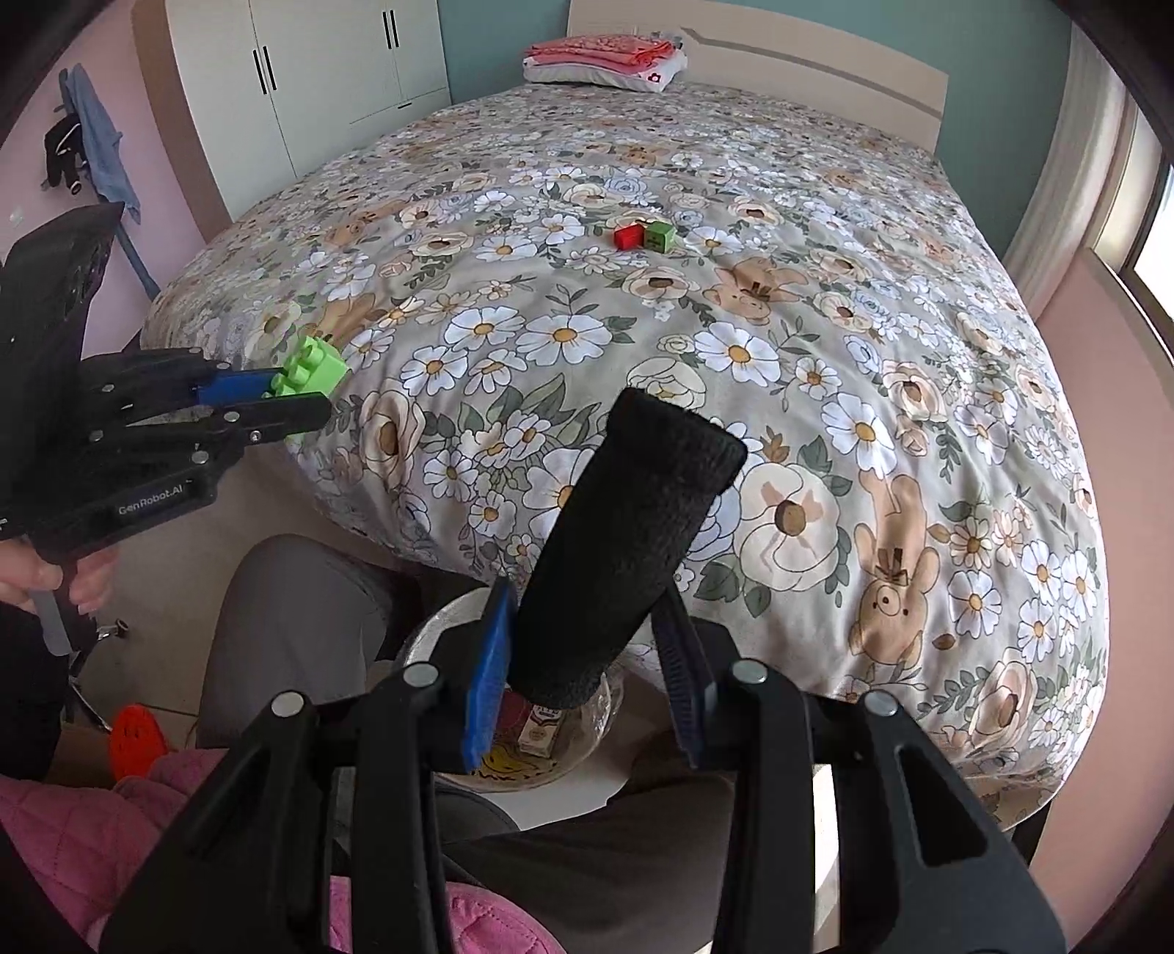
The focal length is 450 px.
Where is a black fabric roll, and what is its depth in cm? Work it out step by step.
Location: (629, 521)
Edges: (555, 524), (666, 587)
Size in the image = sqrt((666 - 555)**2 + (587 - 524)**2) = 128 px
True size ~ 3.0 cm
Depth = focal length * true size / size in the image = 450 * 3.0 / 128 = 10.5 cm
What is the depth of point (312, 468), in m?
0.444
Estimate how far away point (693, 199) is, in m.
0.591
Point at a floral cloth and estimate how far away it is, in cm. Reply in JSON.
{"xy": [907, 534], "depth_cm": 29.3}
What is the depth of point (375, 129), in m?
1.726
